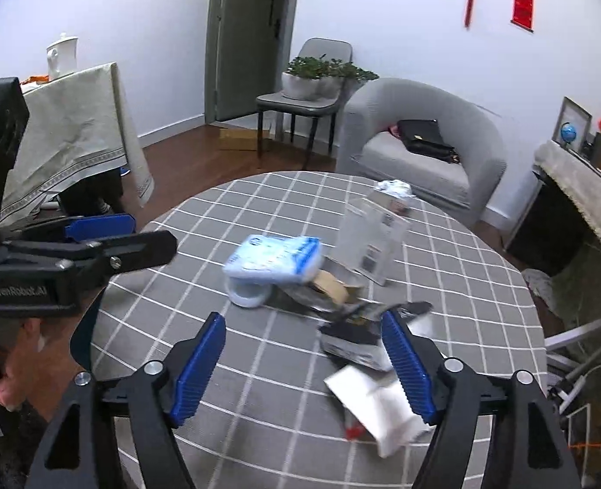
Operator: Is pixel (414, 82) at a shallower depth than pixel (477, 213)? (Y/N)
Robot: N.
Operator: Give me the depth of pixel (214, 224). [cm] Tell me briefly.
Robot: Relative to the camera, pixel (214, 224) sits at a depth of 30.0 cm.
Operator: I'd like the distance from the camera to pixel (171, 298). [cm] Tell me briefly.
Robot: From the lens, pixel (171, 298) is about 21.5 cm away.
Operator: Give me the range from the camera to pixel (318, 164). [cm] Tell me briefly.
Robot: Relative to the camera, pixel (318, 164) sits at a depth of 168.4 cm.
Operator: Is pixel (348, 27) at less than 200 cm from the camera? (Y/N)
Robot: Y.
Operator: Taking depth into account, what's the distance between pixel (477, 213) and pixel (214, 224)? [cm] Tell me briefly.
Robot: distance from pixel (477, 213) to pixel (214, 224) is roughly 105.9 cm
Operator: How far is pixel (190, 392) from me, looking through this camera? [cm] Tell me briefly.
Robot: Relative to the camera, pixel (190, 392) sits at a depth of 7.3 cm.
